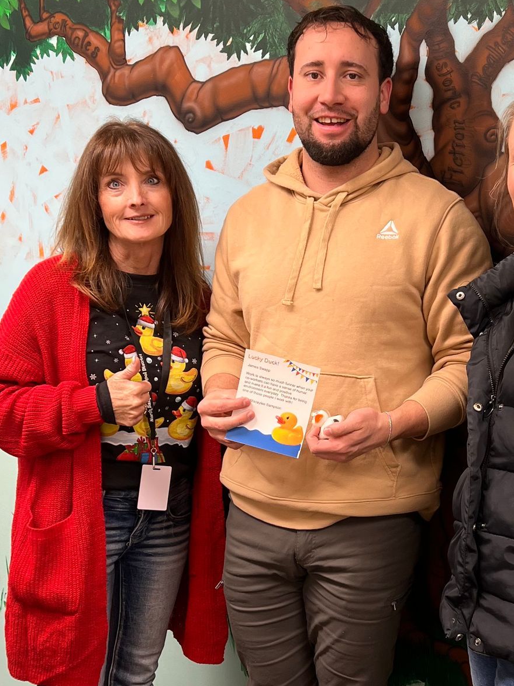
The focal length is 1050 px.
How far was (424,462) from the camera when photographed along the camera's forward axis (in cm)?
215

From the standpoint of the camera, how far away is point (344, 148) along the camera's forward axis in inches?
84.8

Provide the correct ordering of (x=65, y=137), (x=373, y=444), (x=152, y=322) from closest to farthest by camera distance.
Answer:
(x=373, y=444)
(x=152, y=322)
(x=65, y=137)

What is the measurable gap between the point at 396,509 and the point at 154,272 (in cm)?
78

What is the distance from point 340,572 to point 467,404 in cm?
49

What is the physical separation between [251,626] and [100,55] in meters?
1.62

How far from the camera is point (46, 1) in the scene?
3.08m

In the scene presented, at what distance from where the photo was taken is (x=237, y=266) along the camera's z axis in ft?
7.49

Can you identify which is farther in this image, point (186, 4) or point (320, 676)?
point (186, 4)

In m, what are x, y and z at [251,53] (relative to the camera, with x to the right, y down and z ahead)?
(-0.01, -0.70, 2.64)

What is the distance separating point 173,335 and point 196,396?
0.14 meters

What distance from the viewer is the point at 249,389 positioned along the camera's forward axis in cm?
207

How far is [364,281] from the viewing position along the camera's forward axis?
6.88 feet

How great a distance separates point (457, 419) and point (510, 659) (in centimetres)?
54

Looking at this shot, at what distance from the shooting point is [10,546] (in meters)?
3.23

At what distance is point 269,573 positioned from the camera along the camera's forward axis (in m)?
2.17

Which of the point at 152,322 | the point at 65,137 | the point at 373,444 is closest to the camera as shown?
the point at 373,444

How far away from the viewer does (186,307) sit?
2.39 metres

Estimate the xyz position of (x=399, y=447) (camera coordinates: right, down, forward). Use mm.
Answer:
(290, 213, 2111)

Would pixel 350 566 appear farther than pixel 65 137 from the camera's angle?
No

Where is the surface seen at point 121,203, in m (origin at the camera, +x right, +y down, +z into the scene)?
(-0.28, -0.29, 2.31)

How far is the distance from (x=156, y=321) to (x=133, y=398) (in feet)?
0.73

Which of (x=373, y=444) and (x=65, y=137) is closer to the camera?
(x=373, y=444)
